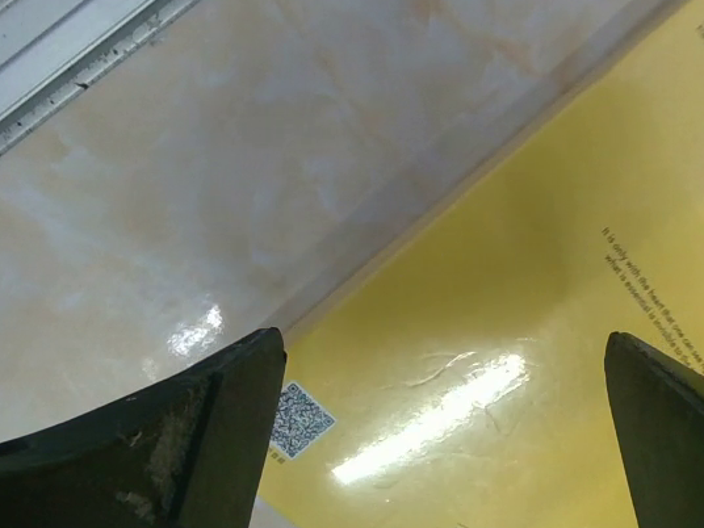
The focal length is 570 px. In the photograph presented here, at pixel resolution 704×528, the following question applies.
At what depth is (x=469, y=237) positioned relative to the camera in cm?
15.7

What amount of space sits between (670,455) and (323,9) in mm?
135

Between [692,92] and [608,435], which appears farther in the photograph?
[608,435]

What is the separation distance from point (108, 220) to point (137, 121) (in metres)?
0.028

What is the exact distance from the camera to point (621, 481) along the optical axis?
7.03 inches

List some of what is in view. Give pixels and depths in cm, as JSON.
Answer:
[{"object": "metal rail", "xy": [19, 78], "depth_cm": 16.1}]

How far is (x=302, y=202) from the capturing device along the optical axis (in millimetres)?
167

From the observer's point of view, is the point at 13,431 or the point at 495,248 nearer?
the point at 495,248

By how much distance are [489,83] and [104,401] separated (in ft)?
0.483

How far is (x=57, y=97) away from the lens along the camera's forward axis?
0.527 feet

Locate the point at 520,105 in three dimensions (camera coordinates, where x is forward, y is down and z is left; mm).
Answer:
(161, -46, -49)

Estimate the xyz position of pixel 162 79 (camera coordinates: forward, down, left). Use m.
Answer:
(0.158, -0.048, 0.049)

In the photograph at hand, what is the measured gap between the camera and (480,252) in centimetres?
15.8

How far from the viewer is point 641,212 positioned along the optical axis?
156 mm

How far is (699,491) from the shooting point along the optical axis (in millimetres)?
83

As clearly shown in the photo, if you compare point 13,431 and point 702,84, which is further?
point 13,431

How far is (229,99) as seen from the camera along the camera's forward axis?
0.160 m

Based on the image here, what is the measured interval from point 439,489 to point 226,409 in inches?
3.52
